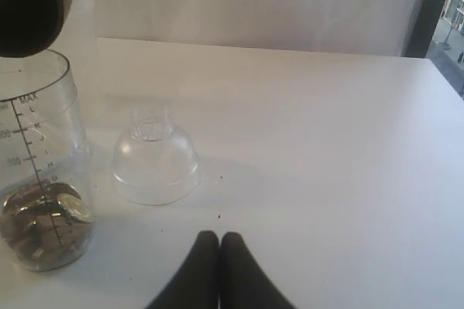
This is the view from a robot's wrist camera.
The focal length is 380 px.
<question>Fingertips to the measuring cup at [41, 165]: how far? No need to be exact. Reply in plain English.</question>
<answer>It measures 0.17 meters.</answer>
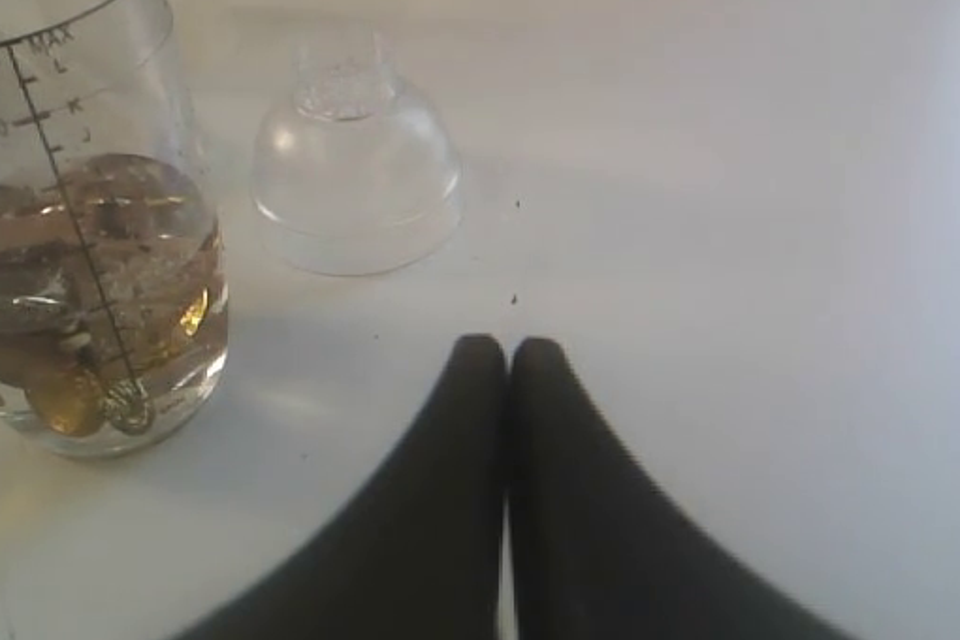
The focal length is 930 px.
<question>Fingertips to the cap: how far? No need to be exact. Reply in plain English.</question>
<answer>It measures 0.24 meters.</answer>
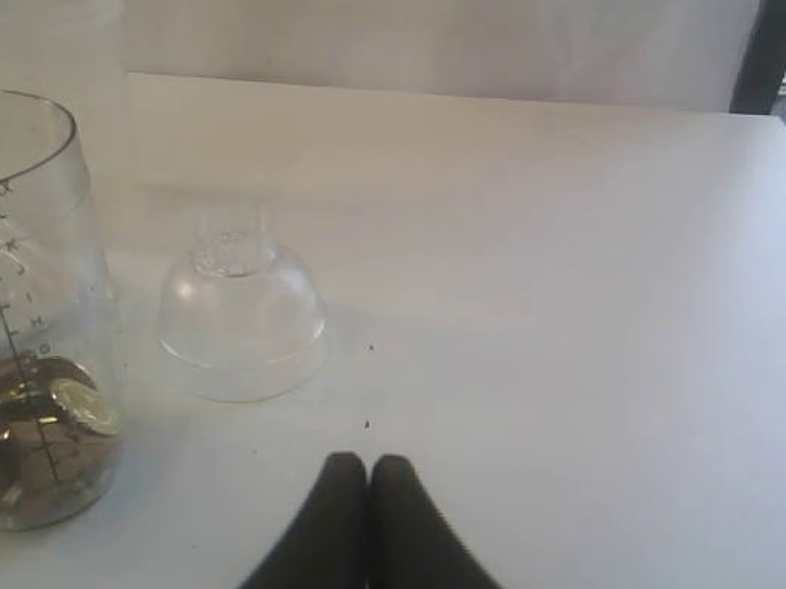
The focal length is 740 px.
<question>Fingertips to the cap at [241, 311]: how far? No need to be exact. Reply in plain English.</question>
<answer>It measures 0.24 meters.</answer>
